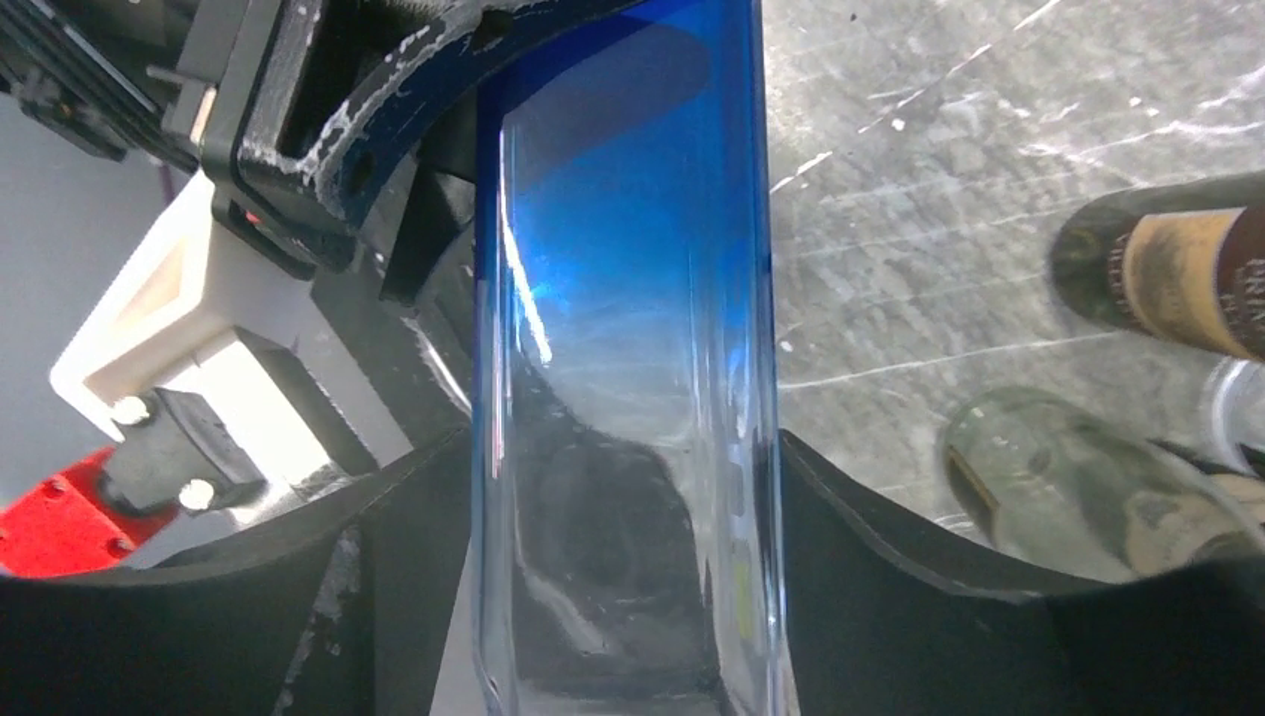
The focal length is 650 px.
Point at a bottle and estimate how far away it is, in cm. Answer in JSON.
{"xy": [1156, 254], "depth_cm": 26.1}
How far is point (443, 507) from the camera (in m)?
0.119
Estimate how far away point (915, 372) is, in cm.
39.1
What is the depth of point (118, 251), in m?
0.473
